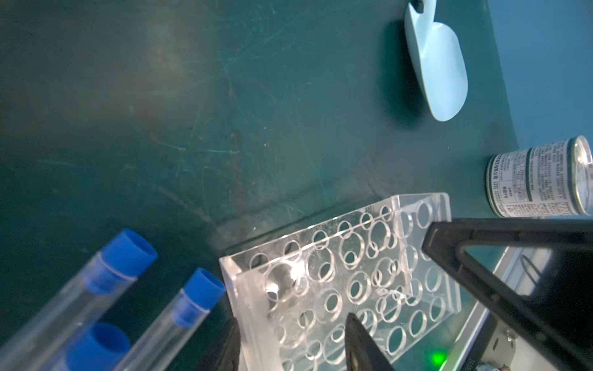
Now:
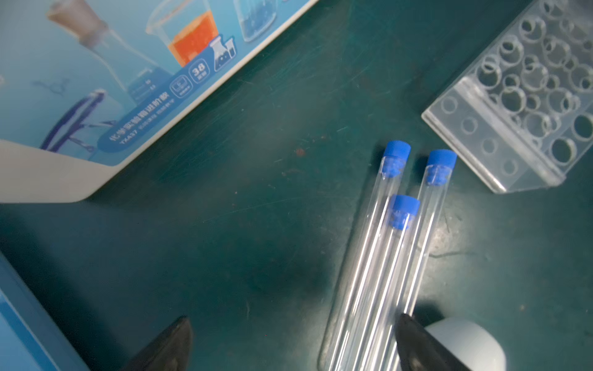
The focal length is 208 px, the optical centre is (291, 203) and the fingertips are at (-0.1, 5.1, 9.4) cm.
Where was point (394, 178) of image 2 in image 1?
[105, 295]
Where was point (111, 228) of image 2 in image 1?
out of view
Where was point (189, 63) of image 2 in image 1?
out of view
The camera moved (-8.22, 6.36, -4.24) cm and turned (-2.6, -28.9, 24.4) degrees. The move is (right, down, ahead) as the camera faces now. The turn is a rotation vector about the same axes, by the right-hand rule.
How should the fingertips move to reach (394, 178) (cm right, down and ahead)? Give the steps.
In image 1: (105, 295)
Lens distortion: small
Without the rotation = (105, 295) rotated by (2.6, 28.9, -24.4) degrees = (280, 301)
Disparity in y = 301 - 178 = 123 px
Pixels from centre = 301 - 203 = 98 px
Depth = (focal length * move down - pixels from centre * move ahead) / disparity = (208 * 6.36 - 98 * (-4.24)) / 123 = (1322.88 - (-415.52)) / 123 = 1738.4 / 123 = 14.1 cm
Right of the camera = (x - centre x) * depth / focal length = (394 - 291) * 14.1 / 208 = 7.0 cm
Down from the camera = (y - centre y) * depth / focal length = (178 - 203) * 14.1 / 208 = -1.7 cm
Offset = (right, down, depth) - fingertips = (7.0, -1.7, 14.1) - (-0.1, 5.1, 9.4) = (7.1, -6.8, 4.7) cm
Would closing now pinch that exact spot? no
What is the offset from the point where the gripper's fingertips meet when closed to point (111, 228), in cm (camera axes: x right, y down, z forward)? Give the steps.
In image 1: out of view, so can't triangulate
Estimated depth ~ 14.5 cm
Right of the camera ~ -12.6 cm
Down from the camera ~ 1.6 cm
Offset = (right, down, depth) - fingertips = (-12.6, 1.6, 14.5) - (-0.1, 5.1, 9.4) = (-12.5, -3.5, 5.1) cm
Would closing now pinch that exact spot? no
